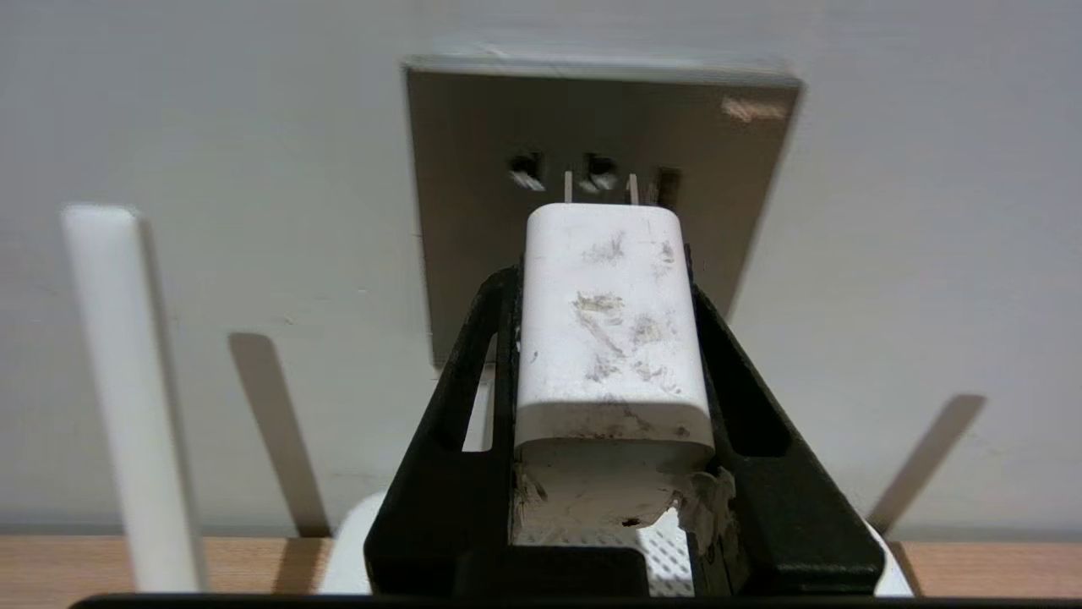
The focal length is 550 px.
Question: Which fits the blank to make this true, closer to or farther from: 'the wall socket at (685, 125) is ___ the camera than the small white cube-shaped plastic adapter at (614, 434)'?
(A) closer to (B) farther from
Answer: B

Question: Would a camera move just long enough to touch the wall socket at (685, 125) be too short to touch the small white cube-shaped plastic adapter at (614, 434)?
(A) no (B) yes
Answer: A

